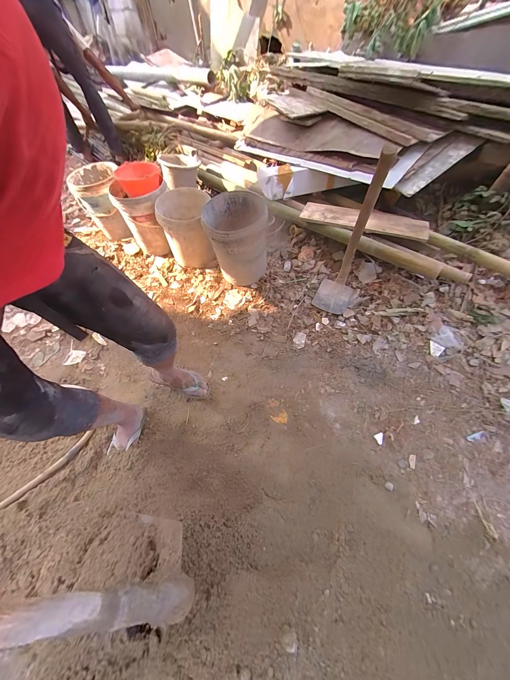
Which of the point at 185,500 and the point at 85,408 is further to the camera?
the point at 185,500

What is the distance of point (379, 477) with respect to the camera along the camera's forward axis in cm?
88.1

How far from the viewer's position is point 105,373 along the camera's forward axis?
1.192 meters

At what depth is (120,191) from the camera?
4.724ft

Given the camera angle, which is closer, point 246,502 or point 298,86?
point 246,502

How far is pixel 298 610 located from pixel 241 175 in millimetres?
2049

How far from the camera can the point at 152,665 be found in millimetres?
474

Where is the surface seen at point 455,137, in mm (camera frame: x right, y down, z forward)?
(1100, -1113, 1359)

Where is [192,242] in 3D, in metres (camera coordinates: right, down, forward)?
(-0.324, -0.506, 1.289)

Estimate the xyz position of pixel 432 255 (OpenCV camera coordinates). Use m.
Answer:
(0.946, -0.450, 1.316)

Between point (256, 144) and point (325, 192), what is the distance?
21.21 inches

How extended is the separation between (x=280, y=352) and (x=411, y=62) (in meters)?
1.881

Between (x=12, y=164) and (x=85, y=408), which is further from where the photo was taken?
(x=85, y=408)

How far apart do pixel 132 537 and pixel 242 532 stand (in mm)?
318

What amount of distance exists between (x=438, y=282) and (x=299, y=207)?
0.866 m

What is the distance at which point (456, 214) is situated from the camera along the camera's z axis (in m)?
1.414

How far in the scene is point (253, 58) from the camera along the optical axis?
1.974 meters

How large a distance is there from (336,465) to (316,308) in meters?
0.720

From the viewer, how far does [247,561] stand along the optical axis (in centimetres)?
62.4

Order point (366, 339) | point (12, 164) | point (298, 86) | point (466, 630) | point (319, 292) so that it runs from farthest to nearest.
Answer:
point (298, 86)
point (319, 292)
point (366, 339)
point (466, 630)
point (12, 164)

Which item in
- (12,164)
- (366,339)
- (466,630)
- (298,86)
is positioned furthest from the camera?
(298,86)

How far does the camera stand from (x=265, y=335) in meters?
1.234

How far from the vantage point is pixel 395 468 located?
0.893m
